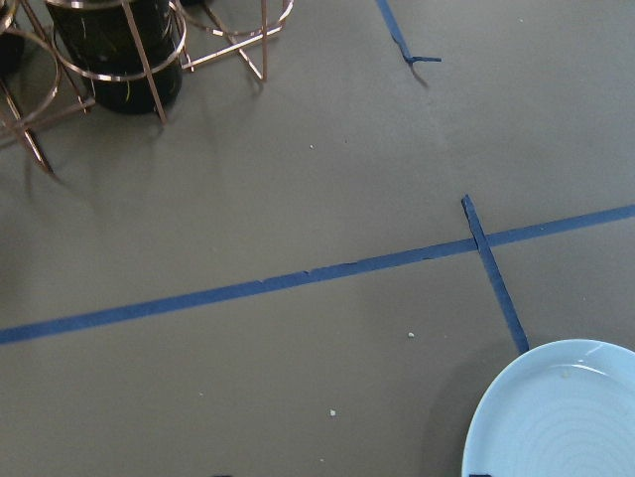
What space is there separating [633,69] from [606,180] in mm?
141

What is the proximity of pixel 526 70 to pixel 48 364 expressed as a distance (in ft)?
1.455

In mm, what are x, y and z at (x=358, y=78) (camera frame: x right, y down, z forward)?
(34, -138, 390)

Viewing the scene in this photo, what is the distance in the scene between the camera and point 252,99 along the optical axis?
36.7cm

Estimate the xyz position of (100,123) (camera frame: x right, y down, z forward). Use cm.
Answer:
(-16.0, -8.7, 34.0)

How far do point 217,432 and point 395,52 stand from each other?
33.5 cm

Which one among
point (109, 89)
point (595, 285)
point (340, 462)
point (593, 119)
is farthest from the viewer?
point (593, 119)

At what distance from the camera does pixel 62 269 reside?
0.971 feet

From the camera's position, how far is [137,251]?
307mm

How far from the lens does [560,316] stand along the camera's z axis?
332 mm

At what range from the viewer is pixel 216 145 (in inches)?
13.62

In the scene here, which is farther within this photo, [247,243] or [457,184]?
[457,184]

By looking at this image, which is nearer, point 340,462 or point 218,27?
point 340,462

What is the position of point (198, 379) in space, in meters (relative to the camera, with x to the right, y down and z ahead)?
(-0.073, 0.084, 0.282)

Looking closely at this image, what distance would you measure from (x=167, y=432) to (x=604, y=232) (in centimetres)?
35.0

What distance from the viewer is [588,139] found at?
15.68 inches

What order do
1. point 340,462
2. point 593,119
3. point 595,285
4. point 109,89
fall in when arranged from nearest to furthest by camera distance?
point 340,462 < point 109,89 < point 595,285 < point 593,119

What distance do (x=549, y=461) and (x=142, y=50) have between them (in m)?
0.361

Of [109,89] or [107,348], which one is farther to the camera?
[109,89]

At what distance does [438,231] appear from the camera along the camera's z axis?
344 mm

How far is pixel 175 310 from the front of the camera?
296 mm

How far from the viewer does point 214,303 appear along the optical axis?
301 mm

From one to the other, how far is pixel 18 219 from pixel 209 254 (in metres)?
0.128
